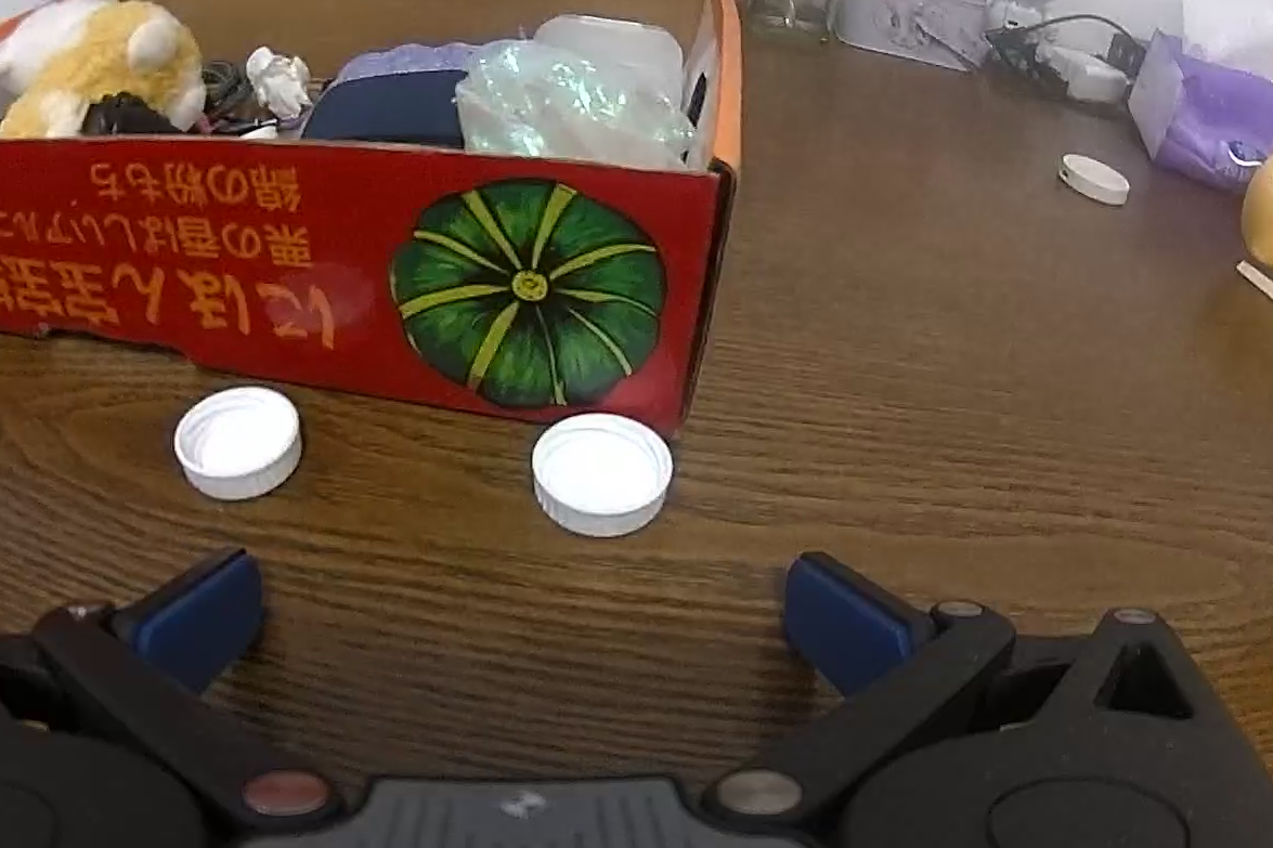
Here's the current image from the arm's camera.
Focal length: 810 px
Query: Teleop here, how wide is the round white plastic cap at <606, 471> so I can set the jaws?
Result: 3.0 cm
